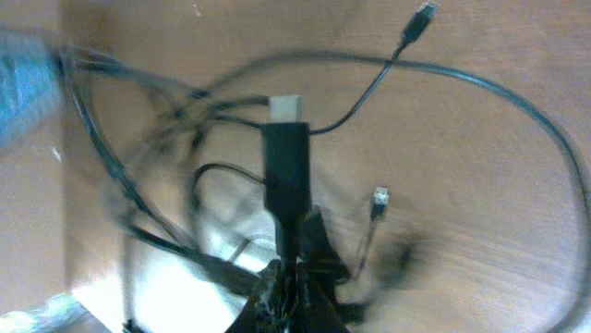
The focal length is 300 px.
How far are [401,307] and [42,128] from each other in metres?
0.89

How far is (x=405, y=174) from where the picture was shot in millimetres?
292

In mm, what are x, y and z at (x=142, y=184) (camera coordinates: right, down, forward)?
(-285, 35, 566)

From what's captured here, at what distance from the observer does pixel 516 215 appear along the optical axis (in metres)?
0.24

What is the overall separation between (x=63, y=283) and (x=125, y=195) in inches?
18.24

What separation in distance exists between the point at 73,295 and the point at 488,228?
98.1 centimetres

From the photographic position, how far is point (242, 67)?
1.332 ft

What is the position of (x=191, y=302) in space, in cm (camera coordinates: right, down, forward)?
(-17.0, 22.8, 50.0)

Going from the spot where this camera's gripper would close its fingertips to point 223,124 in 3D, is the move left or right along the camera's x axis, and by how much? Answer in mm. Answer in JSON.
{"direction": "left", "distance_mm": 101}

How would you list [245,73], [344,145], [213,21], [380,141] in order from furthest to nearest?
[213,21], [245,73], [344,145], [380,141]

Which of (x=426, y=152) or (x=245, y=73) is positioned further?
(x=245, y=73)

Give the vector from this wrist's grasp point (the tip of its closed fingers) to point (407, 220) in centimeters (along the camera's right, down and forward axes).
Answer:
(11.3, 1.9, 19.8)

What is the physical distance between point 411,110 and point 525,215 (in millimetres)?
128

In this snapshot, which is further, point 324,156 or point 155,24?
point 155,24

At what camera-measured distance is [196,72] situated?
0.46 metres

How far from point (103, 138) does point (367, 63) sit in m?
0.60

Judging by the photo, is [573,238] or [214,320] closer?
[573,238]

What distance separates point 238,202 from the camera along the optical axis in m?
0.42

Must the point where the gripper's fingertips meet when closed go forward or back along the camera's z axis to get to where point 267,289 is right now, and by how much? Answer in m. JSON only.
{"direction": "back", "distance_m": 0.023}

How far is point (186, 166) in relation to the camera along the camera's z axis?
0.49m

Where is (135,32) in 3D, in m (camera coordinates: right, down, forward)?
(-0.294, -0.247, 0.554)

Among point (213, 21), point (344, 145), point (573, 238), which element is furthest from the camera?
point (213, 21)

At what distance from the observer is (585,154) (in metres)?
0.22

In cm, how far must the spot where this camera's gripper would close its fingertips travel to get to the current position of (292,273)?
1.1

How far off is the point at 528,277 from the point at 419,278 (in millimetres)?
86

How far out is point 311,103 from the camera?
348 millimetres

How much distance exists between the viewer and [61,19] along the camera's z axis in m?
0.74
